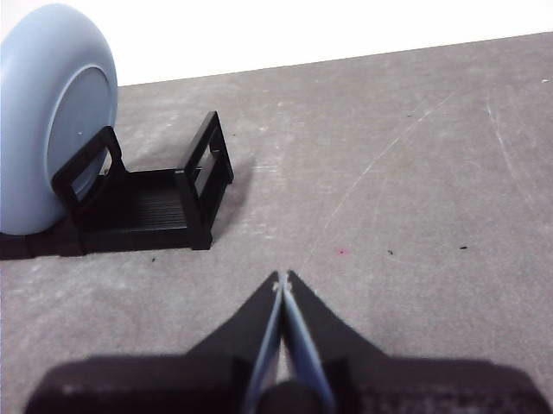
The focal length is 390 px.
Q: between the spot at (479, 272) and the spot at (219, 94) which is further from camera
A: the spot at (219, 94)
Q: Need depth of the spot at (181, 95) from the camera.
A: roughly 686 millimetres
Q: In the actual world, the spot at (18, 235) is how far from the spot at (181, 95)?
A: roughly 427 millimetres
